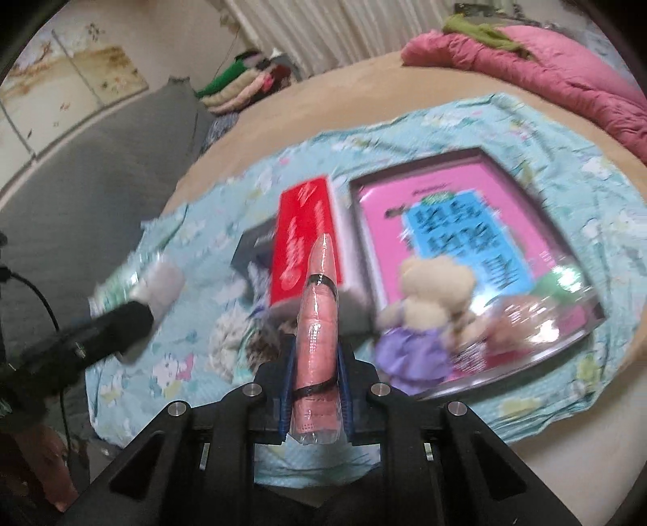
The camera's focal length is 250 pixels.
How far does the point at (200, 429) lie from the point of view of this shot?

6.1cm.

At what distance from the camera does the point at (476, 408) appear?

15.7cm.

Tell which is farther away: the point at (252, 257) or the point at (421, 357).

The point at (252, 257).

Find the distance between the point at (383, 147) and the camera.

43.2cm.

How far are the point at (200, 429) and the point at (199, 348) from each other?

31.0cm.

